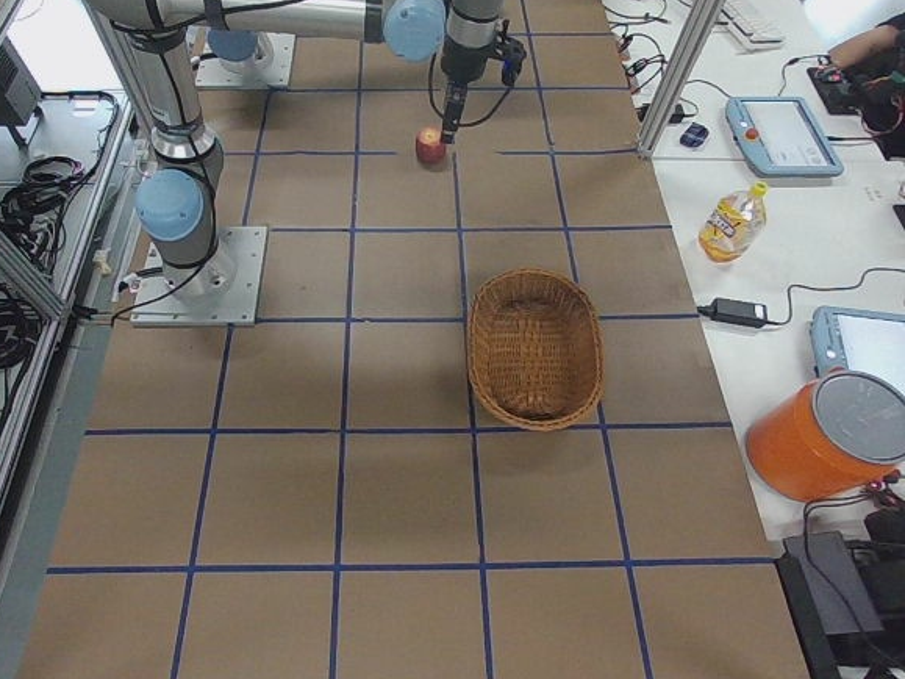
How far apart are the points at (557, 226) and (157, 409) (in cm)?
92.7
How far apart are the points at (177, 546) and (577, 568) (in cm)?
66.1
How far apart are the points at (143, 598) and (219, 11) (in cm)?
86.4
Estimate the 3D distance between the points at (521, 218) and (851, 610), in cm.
92.0
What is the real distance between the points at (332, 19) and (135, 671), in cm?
96.7
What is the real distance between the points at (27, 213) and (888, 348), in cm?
264.1
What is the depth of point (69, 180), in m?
2.277
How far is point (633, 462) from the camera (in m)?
1.029
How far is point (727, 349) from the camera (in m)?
1.229
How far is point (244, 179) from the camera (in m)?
1.379
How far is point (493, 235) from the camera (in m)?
1.294
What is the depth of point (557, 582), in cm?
93.1
